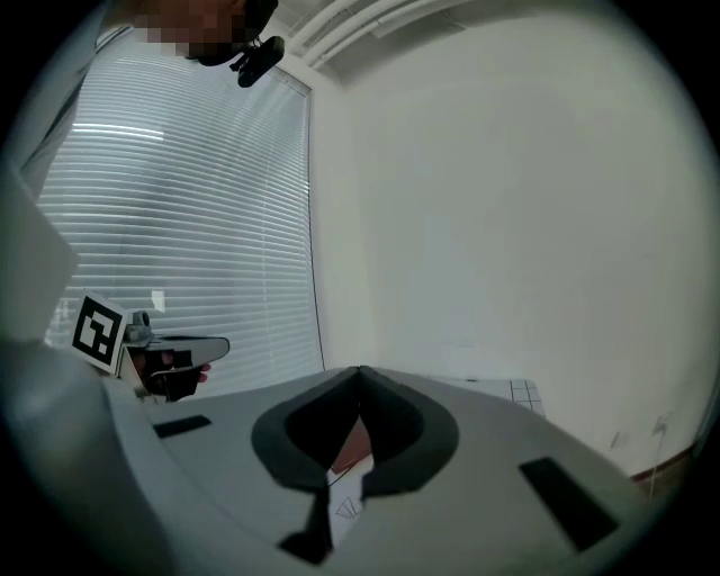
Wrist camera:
> How far off is the point at (255, 250) from whoever took this picture?
17.2 inches
> Camera distance of the point at (324, 144)?
26.7 inches
> how far is it the point at (379, 262) to the point at (513, 231)
20.4 inches
> Work out which of the point at (513, 231) and the point at (431, 219) is closer to the camera.
the point at (513, 231)
